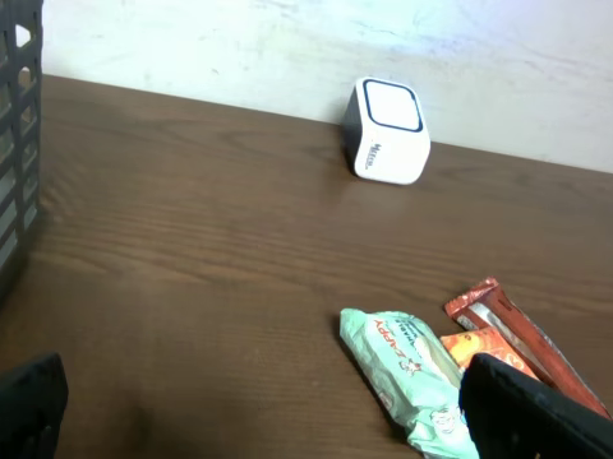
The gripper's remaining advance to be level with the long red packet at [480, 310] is 20.5 centimetres.
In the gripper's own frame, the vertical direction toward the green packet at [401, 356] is down.
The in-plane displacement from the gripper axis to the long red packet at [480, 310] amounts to 18.2 centimetres right and 13.6 centimetres down.
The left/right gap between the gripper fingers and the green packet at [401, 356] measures 9.0 centimetres right.
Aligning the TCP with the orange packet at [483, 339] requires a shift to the right.
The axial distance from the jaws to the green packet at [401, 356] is 13.0 centimetres.
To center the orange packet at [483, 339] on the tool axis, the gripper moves 16.5 centimetres right and 13.4 centimetres down.
